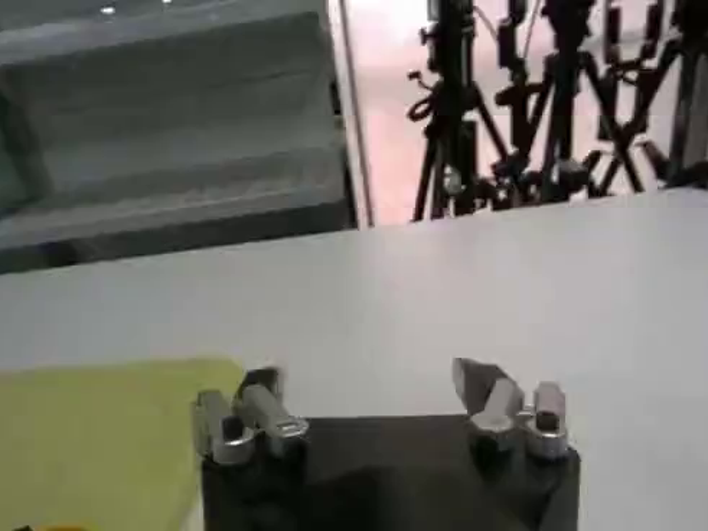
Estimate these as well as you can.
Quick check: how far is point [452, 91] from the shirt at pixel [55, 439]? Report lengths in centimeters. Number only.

98.8

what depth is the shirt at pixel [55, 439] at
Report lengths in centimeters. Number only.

30.7

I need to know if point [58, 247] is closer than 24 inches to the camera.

No.

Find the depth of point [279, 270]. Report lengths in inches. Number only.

19.6

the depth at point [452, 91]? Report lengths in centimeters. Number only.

105.7

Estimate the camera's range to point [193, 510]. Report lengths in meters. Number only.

0.238

